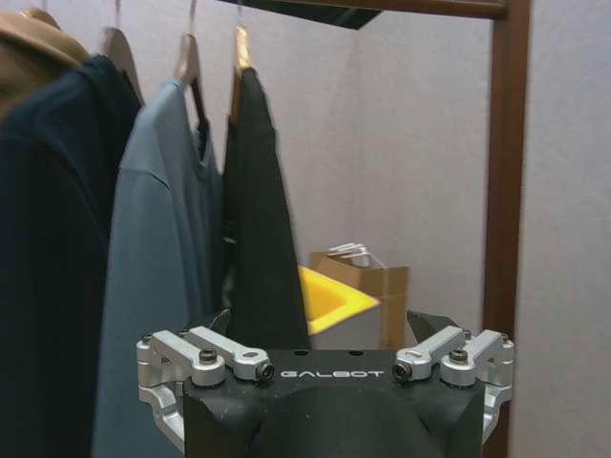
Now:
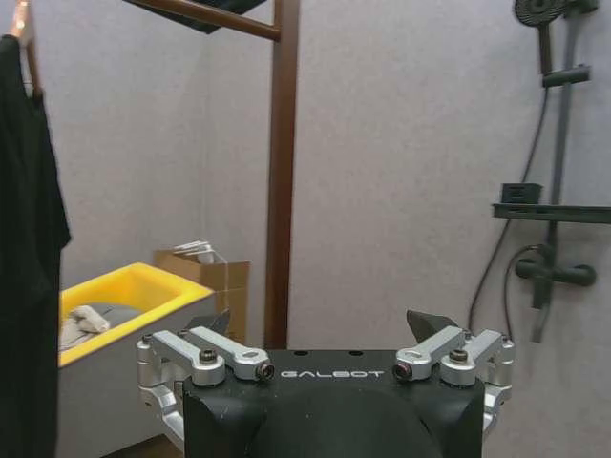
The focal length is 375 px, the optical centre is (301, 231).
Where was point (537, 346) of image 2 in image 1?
out of view
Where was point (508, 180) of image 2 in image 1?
out of view
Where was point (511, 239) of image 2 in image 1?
out of view
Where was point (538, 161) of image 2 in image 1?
out of view
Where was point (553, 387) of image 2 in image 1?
out of view
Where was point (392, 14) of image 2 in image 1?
out of view
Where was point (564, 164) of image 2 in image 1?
out of view
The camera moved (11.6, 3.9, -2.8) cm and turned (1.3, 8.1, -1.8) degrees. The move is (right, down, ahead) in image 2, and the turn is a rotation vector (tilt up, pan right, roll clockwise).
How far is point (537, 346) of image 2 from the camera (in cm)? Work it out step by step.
Match in image 1: out of view, so can't triangulate
Estimated depth ≈ 108.1 cm
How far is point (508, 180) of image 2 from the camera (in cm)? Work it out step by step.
Match in image 1: out of view, so can't triangulate
Estimated depth ≈ 112.3 cm
